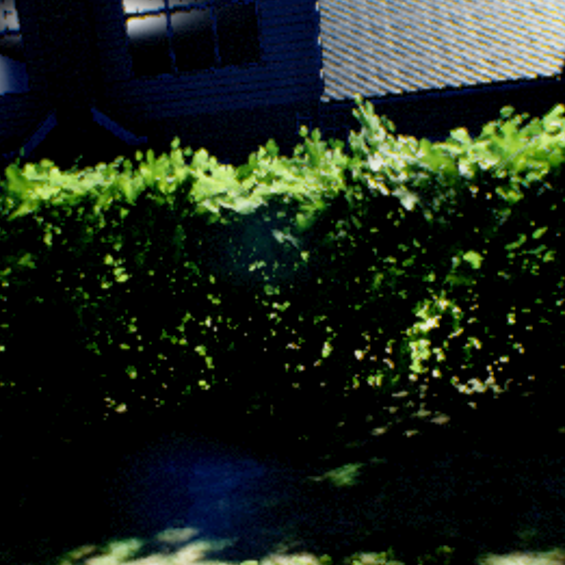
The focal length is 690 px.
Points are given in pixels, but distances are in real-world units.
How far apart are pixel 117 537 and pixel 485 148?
3.81 metres

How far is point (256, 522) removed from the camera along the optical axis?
4311 mm

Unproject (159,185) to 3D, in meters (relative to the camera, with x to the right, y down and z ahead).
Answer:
(-0.97, -0.72, 5.38)

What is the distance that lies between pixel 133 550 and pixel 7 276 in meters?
2.67

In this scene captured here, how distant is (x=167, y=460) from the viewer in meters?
5.45

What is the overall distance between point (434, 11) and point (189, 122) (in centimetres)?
599

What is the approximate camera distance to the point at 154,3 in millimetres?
18419

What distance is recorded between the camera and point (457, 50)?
49.5 feet

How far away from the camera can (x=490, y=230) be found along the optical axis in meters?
5.20

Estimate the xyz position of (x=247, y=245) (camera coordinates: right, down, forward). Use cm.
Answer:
(-28, -25, 531)

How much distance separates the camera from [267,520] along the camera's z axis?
4333 millimetres

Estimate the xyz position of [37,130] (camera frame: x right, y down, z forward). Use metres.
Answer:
(-5.12, -3.07, 14.45)

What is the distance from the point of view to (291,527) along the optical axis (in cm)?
424

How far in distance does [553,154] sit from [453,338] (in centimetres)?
143

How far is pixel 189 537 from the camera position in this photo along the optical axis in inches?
163

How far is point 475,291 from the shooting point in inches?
208
